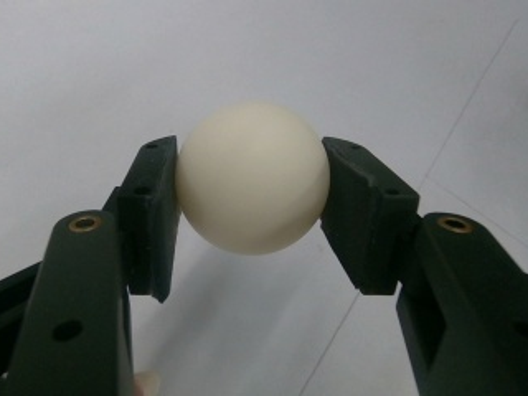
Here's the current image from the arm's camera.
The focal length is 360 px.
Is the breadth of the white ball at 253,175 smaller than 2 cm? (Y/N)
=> N
